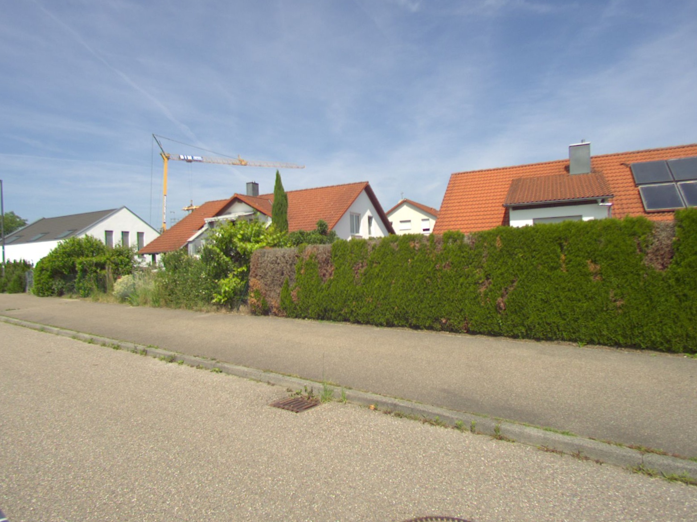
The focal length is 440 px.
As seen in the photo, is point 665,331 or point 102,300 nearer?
point 665,331

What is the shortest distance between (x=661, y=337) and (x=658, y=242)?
1.25 m

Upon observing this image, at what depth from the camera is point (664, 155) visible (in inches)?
805

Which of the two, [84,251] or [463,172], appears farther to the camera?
[463,172]

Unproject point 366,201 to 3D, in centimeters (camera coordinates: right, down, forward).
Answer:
(110, -363, 2828)

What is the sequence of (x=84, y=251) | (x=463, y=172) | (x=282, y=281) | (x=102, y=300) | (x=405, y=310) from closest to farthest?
(x=405, y=310) < (x=282, y=281) < (x=102, y=300) < (x=84, y=251) < (x=463, y=172)

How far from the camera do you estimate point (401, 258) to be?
8.54 m

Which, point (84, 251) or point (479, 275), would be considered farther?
point (84, 251)

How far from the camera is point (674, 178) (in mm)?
18743

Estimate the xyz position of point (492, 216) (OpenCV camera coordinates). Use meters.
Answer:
(6.36, -1.96, 20.37)

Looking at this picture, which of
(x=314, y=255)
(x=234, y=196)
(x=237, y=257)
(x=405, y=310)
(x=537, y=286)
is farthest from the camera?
(x=234, y=196)

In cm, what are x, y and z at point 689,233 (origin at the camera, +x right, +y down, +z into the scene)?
(437, -34, 608)

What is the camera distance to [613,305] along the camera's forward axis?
651 centimetres

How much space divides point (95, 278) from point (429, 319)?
15318 mm

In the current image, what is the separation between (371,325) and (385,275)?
40.0 inches

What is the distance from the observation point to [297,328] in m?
9.07

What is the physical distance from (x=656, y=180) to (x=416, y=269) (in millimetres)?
15721

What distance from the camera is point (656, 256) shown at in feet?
20.6

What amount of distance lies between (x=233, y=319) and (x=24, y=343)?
14.2ft

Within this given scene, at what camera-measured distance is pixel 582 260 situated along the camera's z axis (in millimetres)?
6771

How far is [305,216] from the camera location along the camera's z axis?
996 inches

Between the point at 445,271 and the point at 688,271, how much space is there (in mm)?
3272

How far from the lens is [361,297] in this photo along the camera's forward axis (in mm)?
9063
